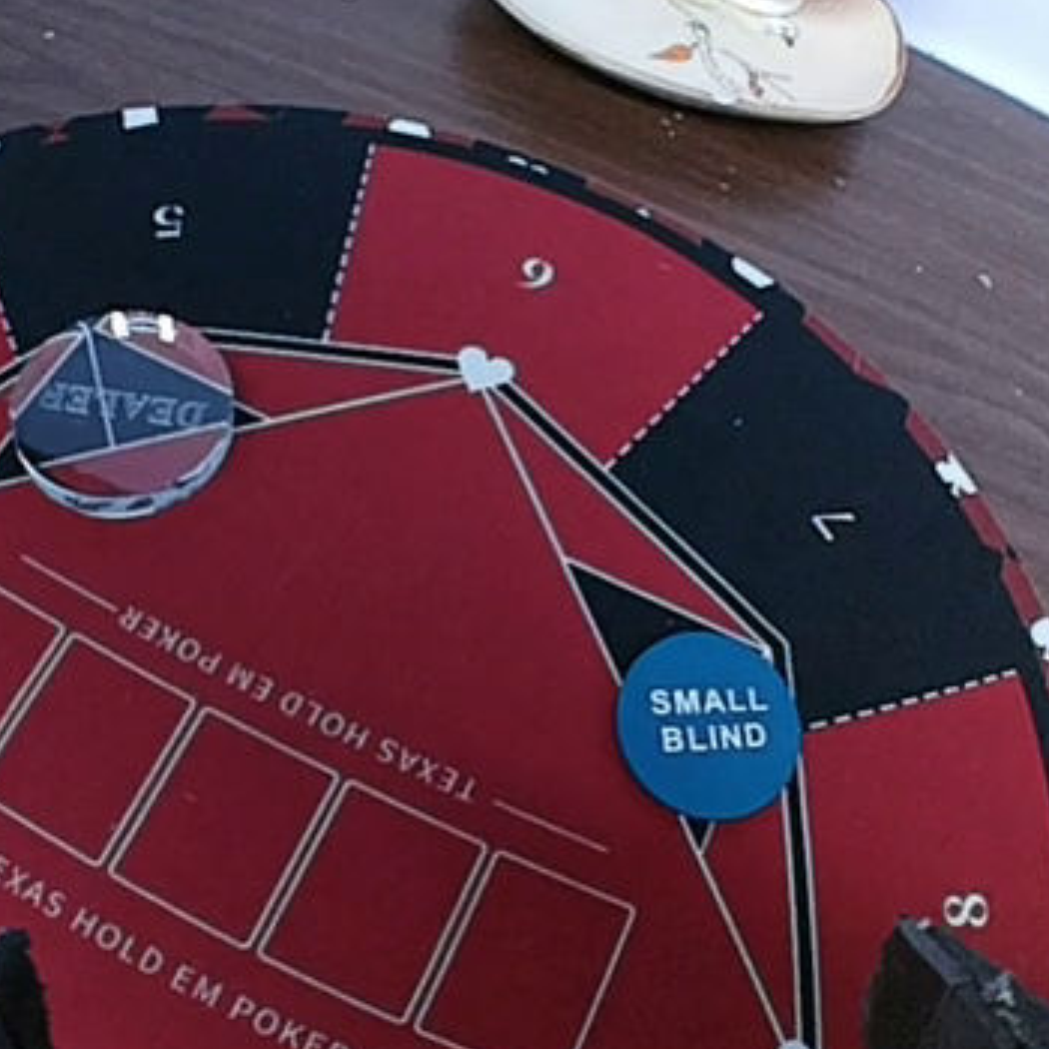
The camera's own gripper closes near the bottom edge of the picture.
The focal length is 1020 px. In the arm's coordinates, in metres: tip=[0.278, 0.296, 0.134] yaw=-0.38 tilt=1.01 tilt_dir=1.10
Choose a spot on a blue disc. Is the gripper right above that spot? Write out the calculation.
Blue disc: pixel (708, 723)
Going straight down, the gripper lands at: (396, 1038)
Offset right in the image ≈ 0.075 m
Offset up in the image ≈ 0.073 m
Image right, in the arm's axes = (cos(yaw), sin(yaw)) = (cos(-0.38), sin(-0.38)) = (0.929, -0.371)
Image up, in the arm's axes = (-sin(yaw), cos(yaw)) = (0.371, 0.929)
Move = offset right × image right + offset up × image up = 0.075 × (0.929, -0.371) + 0.073 × (0.371, 0.929) = (0.097, 0.040) m
New position = tip + move = (0.278, 0.296) + (0.097, 0.040) = (0.375, 0.336) m
Length of the move = √(0.097² + 0.040²) = 0.105 m
Lined up (within 0.02 m)? 0.105 ≥ 0.02, so no
